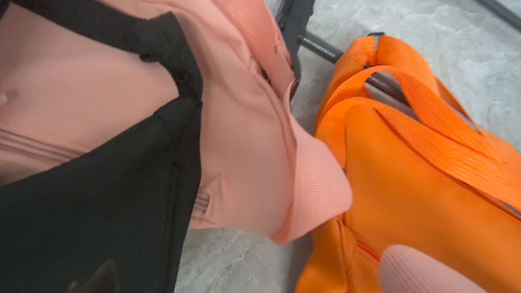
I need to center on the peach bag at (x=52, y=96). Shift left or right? left
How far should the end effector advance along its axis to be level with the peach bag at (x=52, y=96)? 9.5 centimetres
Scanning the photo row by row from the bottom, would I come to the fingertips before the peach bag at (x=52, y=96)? yes
